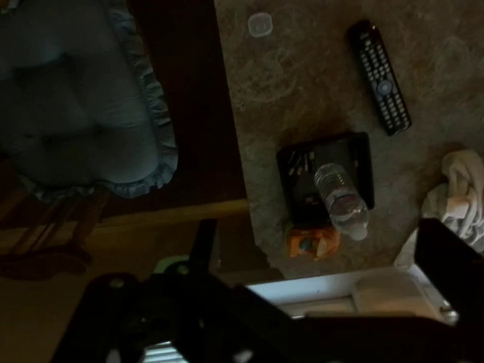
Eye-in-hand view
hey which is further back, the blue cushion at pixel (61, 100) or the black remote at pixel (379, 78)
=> the blue cushion
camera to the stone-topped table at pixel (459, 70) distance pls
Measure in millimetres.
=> 662 mm
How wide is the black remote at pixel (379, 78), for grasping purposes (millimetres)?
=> 49 mm
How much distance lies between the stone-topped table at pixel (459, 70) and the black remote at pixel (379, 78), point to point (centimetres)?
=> 15.3 cm
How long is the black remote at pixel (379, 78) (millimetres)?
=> 211 mm
